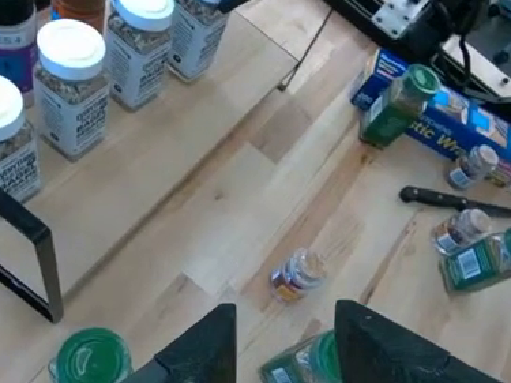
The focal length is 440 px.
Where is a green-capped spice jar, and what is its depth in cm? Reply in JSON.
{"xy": [91, 365], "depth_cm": 26.5}
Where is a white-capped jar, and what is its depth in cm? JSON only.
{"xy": [70, 83], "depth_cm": 30.8}
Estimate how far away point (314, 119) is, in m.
0.571
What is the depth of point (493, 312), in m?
0.539
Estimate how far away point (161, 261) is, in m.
0.422
